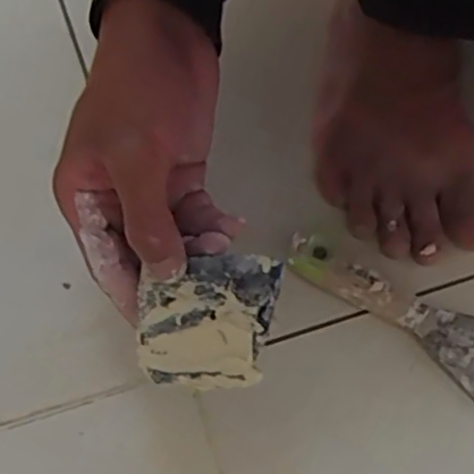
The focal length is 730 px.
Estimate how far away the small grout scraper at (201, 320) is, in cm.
33.7
